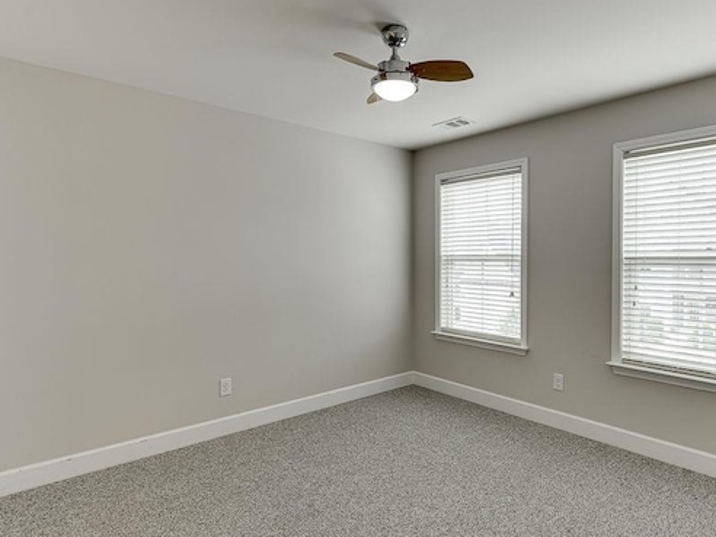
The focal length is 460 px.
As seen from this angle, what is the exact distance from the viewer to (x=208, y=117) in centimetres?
346

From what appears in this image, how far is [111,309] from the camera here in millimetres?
3112

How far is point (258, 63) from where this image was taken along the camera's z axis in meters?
2.71

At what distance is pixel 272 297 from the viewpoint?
385 centimetres

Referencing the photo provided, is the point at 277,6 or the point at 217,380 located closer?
the point at 277,6

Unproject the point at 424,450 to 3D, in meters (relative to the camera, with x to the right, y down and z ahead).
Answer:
(0.47, 1.27, 3.21)

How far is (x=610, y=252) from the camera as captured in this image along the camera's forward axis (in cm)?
320

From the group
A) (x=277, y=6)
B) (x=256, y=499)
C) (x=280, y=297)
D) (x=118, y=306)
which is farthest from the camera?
(x=280, y=297)

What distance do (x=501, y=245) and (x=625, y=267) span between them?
1086mm

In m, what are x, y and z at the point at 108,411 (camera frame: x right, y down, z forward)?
(-1.61, 0.92, 3.12)

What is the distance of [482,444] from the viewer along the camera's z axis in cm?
327

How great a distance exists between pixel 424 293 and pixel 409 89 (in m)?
2.76

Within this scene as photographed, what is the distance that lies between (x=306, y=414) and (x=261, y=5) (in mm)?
3102

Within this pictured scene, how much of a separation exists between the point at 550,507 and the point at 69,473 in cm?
285

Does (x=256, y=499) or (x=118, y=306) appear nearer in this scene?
(x=256, y=499)

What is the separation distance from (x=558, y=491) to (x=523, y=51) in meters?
2.50

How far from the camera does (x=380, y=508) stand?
2.49m

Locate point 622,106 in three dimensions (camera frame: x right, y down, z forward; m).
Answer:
(1.87, -1.14, 3.10)

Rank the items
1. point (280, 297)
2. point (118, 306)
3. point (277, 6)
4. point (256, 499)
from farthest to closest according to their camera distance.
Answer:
point (280, 297), point (118, 306), point (256, 499), point (277, 6)

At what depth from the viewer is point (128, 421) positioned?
319cm

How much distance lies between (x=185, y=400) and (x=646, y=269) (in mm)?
3373

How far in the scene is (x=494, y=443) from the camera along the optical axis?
3287 millimetres

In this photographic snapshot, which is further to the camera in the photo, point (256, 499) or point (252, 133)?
point (252, 133)
